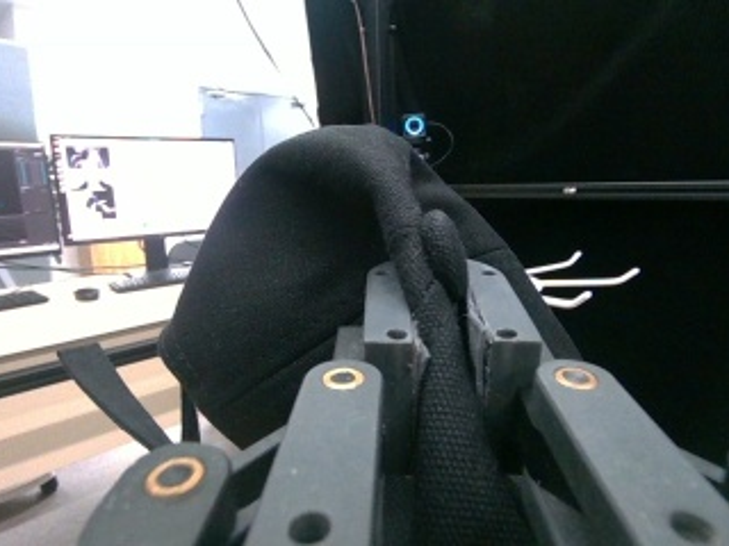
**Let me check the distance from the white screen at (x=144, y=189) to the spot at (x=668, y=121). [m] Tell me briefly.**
Roughly 1.585 meters in a straight line.

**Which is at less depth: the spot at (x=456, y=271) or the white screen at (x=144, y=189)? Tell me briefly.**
Closer: the spot at (x=456, y=271)

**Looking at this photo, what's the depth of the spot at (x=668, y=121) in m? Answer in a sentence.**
The spot at (x=668, y=121) sits about 1.080 meters away.

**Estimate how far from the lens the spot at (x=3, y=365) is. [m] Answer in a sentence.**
It's about 1.130 meters away.

